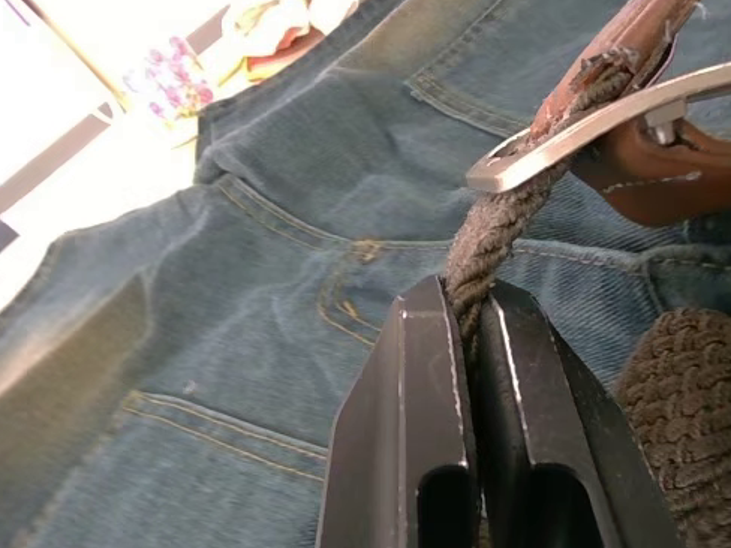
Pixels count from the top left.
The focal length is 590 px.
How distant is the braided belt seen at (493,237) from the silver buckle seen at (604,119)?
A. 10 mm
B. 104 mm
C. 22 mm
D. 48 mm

C

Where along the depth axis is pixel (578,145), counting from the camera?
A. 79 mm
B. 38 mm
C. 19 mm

A

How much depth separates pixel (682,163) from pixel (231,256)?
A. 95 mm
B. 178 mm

B

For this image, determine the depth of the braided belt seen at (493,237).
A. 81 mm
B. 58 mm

A

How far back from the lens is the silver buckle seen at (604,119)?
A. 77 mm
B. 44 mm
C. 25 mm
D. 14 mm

A

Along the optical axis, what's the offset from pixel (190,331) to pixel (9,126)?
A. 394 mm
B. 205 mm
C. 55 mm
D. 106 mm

A

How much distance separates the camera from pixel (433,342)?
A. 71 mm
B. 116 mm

A

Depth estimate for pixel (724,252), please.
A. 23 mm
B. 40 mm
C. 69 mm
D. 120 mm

D

